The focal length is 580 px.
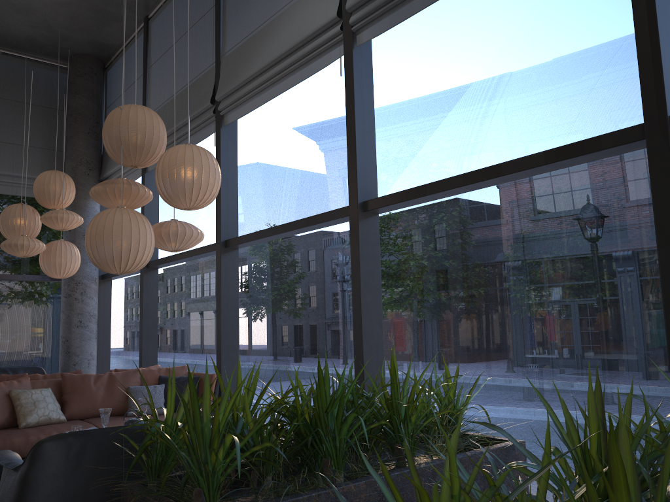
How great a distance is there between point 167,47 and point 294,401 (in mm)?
5993

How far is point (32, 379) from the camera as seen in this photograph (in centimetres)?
547

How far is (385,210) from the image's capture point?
4122 mm

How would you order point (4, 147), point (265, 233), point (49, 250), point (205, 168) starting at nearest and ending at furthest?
1. point (205, 168)
2. point (265, 233)
3. point (49, 250)
4. point (4, 147)

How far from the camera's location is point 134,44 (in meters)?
8.15

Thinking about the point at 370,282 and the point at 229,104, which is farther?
the point at 229,104

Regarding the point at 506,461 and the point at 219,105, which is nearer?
the point at 506,461

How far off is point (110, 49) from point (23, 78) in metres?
1.38

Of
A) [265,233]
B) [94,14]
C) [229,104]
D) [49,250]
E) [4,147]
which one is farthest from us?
[4,147]

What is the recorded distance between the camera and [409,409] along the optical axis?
267cm

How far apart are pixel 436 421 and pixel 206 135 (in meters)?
4.30

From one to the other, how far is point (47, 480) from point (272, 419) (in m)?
0.95

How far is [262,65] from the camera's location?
204 inches

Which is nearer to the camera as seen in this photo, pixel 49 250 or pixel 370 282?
pixel 370 282

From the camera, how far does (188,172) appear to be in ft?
13.1

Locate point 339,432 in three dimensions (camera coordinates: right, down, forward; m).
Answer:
(0.02, 0.76, 2.42)

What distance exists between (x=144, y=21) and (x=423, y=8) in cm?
530

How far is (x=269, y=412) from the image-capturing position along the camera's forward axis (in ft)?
8.14

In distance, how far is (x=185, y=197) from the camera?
13.2 feet

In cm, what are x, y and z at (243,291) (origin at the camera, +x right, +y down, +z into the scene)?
(-90, 40, 571)

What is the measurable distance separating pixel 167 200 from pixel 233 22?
8.49 ft

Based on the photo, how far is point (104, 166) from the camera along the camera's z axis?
8.77 meters

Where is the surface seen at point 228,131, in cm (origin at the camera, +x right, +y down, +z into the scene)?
(-109, -123, 593)
